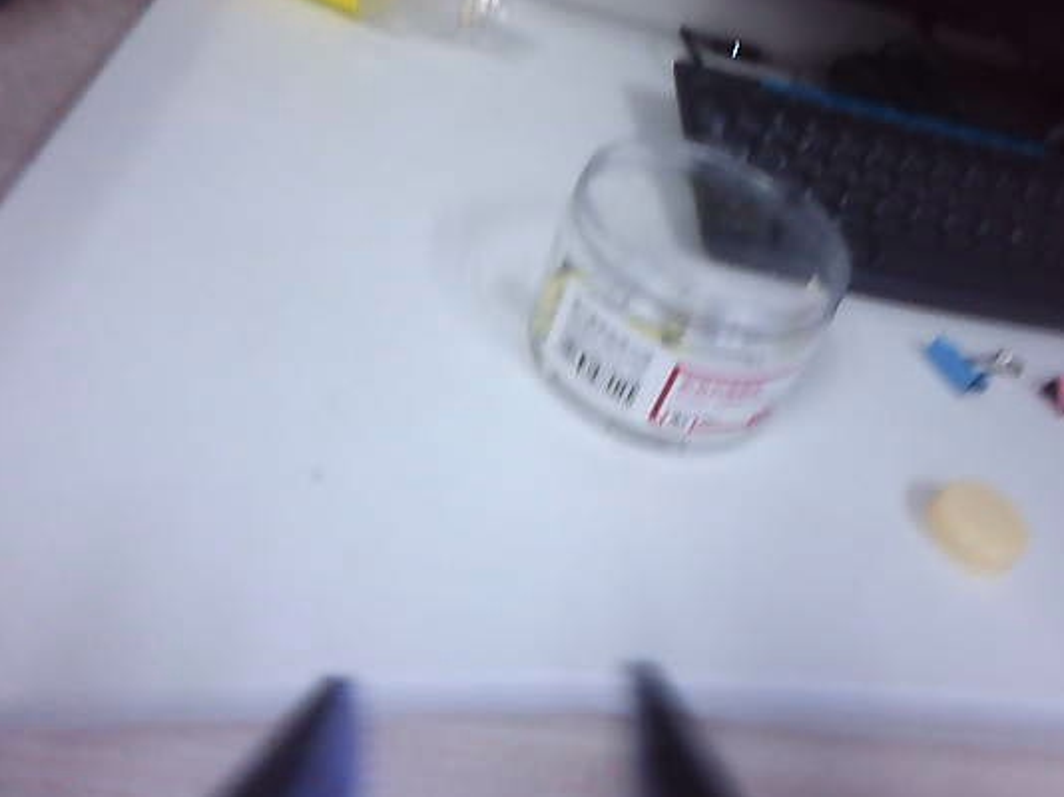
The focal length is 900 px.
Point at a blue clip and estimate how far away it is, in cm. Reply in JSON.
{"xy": [945, 355], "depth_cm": 39.2}
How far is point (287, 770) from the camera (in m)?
0.080
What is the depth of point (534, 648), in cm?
24.4
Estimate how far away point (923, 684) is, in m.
0.271
